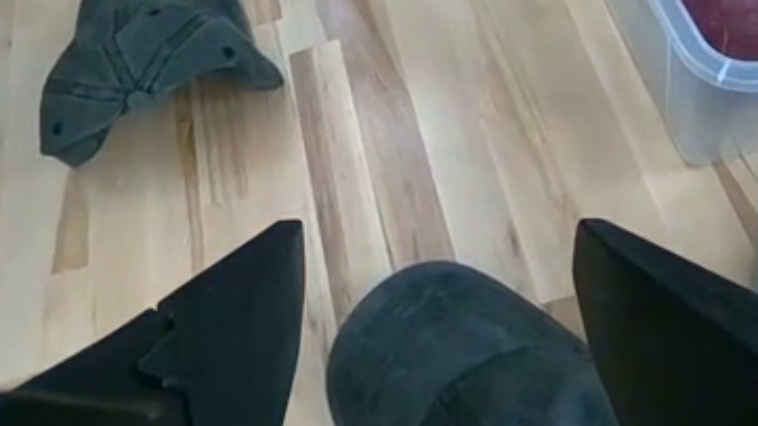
In the wrist camera image, what side-to-side and up-down translation aligns the tool tip with the dark cap at (483, 372), in inches? A rough figure will do.
Right: 2 in / down: 8 in
What forward distance along the tool axis separates the fingertips from the dark cap at (483, 372), in inches? A rough figure will do.
Approximately 8 in
